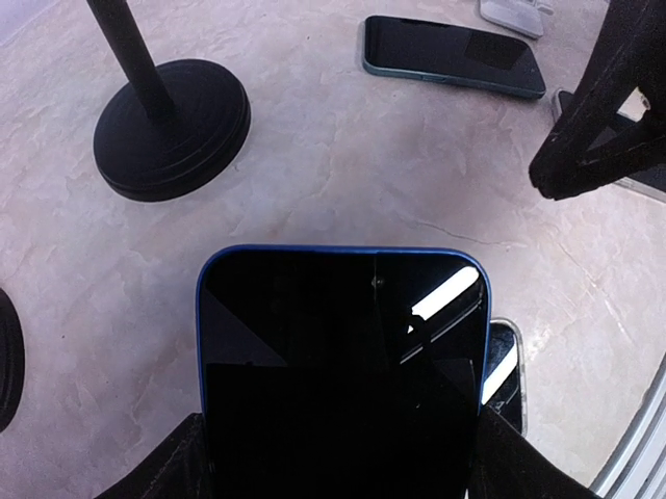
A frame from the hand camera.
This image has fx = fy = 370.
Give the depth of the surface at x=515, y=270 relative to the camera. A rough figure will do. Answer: 8 in
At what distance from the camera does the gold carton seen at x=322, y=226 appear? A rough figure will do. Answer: I can't spot any gold carton.
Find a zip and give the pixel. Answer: I can't spot any zip.
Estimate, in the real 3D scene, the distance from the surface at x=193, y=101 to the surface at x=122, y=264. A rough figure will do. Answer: 4 in
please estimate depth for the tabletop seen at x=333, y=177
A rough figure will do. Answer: 8 in
